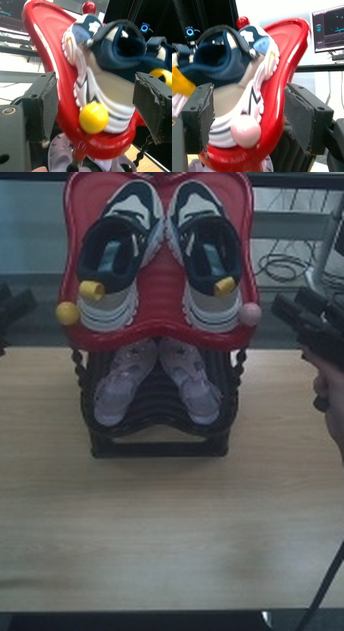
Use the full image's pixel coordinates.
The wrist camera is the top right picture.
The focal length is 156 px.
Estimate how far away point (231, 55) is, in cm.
18.5
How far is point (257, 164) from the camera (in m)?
0.16
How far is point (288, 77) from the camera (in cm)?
21.3
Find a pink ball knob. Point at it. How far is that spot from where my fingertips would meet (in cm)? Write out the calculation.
Where the fingertips would meet: at (247, 94), depth ≈ 11.2 cm
Pink ball knob: at (246, 131), depth ≈ 14.7 cm
Ahead = object depth − fingertip depth = 14.7 − 11.2 = 3.5 cm
Right of the fingertips ≈ 0.1 cm
Down from the fingertips ≈ 3.7 cm
Straight-line distance = √(ahead² + right² + down²) = √(3.5² + 0.1² + 3.7²) = 5.1 cm
